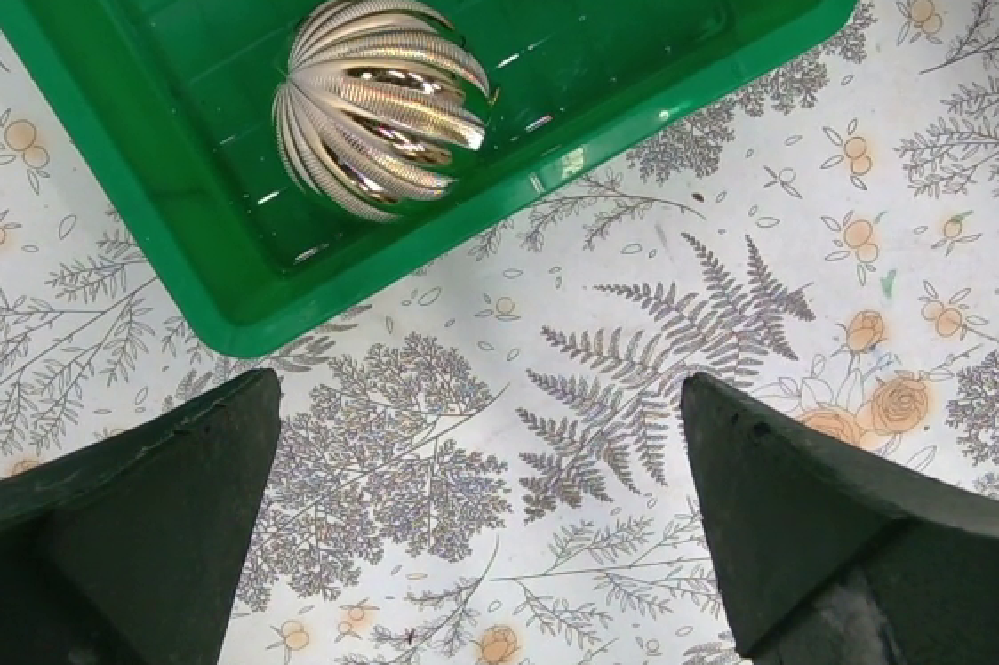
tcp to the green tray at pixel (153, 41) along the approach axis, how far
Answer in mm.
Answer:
166 mm forward.
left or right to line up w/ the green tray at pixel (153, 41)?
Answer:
Should be left.
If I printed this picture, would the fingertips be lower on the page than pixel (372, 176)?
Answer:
Yes.
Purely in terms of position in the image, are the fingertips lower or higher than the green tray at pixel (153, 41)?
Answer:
The fingertips are lower in the image.
